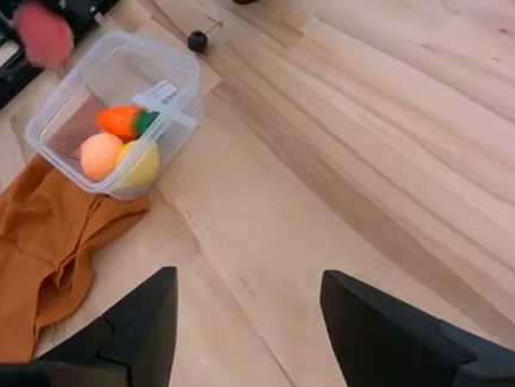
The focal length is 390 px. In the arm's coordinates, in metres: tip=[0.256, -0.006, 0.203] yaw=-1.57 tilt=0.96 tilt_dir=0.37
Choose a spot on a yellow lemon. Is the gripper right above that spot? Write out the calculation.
Yellow lemon: at (143, 165)
Where the gripper would land: (358, 376)
Offset right in the image ≈ -0.163 m
Offset up in the image ≈ 0.202 m
Image right, in the arm's axes = (cos(yaw), sin(yaw)) = (cos(-1.57), sin(-1.57)) = (0.001, -1.000)
Image up, in the arm's axes = (-sin(yaw), cos(yaw)) = (1.000, 0.001)
Move = offset right × image right + offset up × image up = -0.163 × (0.001, -1.000) + 0.202 × (1.000, 0.001) = (0.202, 0.163) m
Target = tip + move = (0.256, -0.006) + (0.202, 0.163) = (0.458, 0.157) m
Length of the move = √(0.202² + 0.163²) = 0.260 m
Lined up (within 0.02 m)? 0.260 ≥ 0.02, so no
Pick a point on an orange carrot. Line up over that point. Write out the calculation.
Orange carrot: at (117, 120)
Where the gripper would land: (358, 376)
Offset right in the image ≈ -0.201 m
Offset up in the image ≈ 0.272 m
Image right, in the arm's axes = (cos(yaw), sin(yaw)) = (cos(-1.57), sin(-1.57)) = (0.001, -1.000)
Image up, in the arm's axes = (-sin(yaw), cos(yaw)) = (1.000, 0.001)
Move = offset right × image right + offset up × image up = -0.201 × (0.001, -1.000) + 0.272 × (1.000, 0.001) = (0.272, 0.201) m
Target = tip + move = (0.256, -0.006) + (0.272, 0.201) = (0.528, 0.195) m
Length of the move = √(0.272² + 0.201²) = 0.338 m
Lined up to begin with (within 0.02 m)? 0.338 ≥ 0.02, so no
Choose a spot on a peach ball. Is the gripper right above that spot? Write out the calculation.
Peach ball: at (100, 154)
Where the gripper would land: (358, 376)
Offset right in the image ≈ -0.213 m
Offset up in the image ≈ 0.226 m
Image right, in the arm's axes = (cos(yaw), sin(yaw)) = (cos(-1.57), sin(-1.57)) = (0.001, -1.000)
Image up, in the arm's axes = (-sin(yaw), cos(yaw)) = (1.000, 0.001)
Move = offset right × image right + offset up × image up = -0.213 × (0.001, -1.000) + 0.226 × (1.000, 0.001) = (0.226, 0.213) m
Target = tip + move = (0.256, -0.006) + (0.226, 0.213) = (0.482, 0.207) m
Length of the move = √(0.226² + 0.213²) = 0.311 m
Lined up (within 0.02 m)? 0.311 ≥ 0.02, so no
